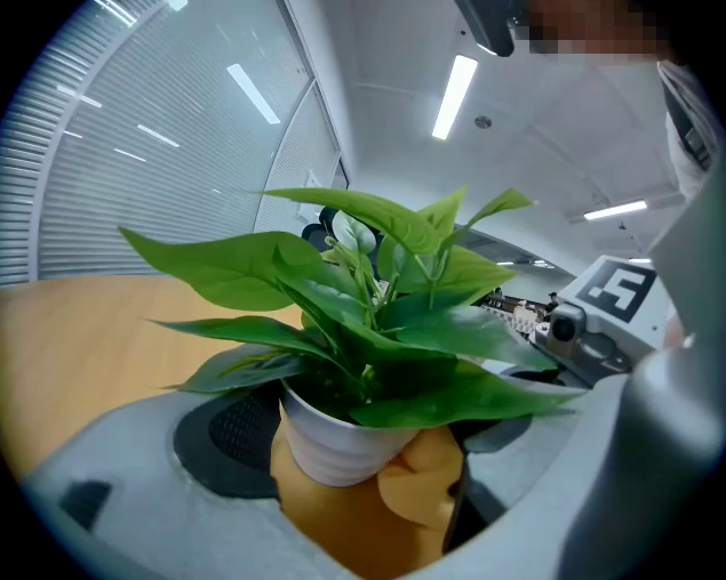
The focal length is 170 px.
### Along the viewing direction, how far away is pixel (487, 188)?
2593 mm

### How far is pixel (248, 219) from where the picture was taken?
963 mm

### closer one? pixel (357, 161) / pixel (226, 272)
Pixel (226, 272)

